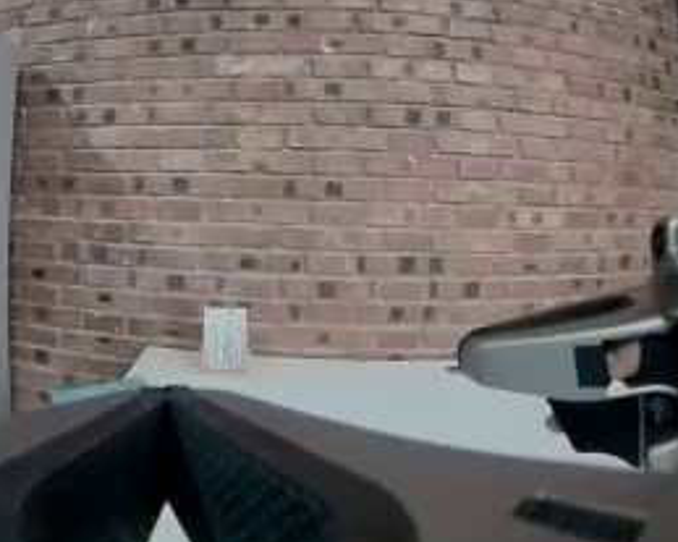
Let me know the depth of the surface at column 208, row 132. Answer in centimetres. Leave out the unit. 84.7
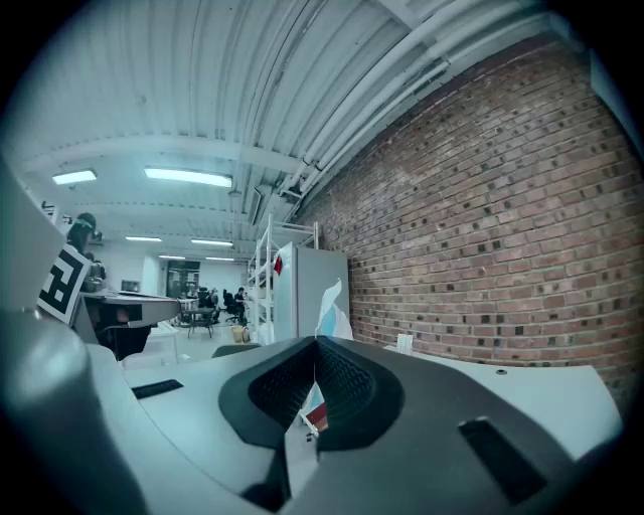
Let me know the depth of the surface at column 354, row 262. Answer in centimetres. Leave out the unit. 136.3
